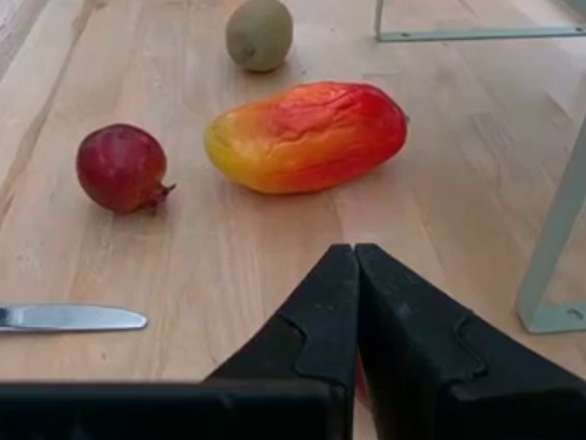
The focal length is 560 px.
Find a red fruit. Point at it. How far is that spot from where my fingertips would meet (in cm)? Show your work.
Where the fingertips would meet: pixel (352, 263), depth ≈ 10.9 cm
Red fruit: pixel (122, 157), depth ≈ 30.1 cm
Ahead = object depth - fingertip depth = 30.1 - 10.9 = 19.2 cm
Right of the fingertips ≈ -10.5 cm
Down from the fingertips ≈ -2.4 cm
Straight-line distance = sqrt(ahead^2 + right^2 + down^2) = sqrt(19.2^2 + (-10.5)^2 + (-2.4)^2) = 22.0 cm
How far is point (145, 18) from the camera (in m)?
0.540
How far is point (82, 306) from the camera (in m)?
0.269
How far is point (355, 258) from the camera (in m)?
0.097
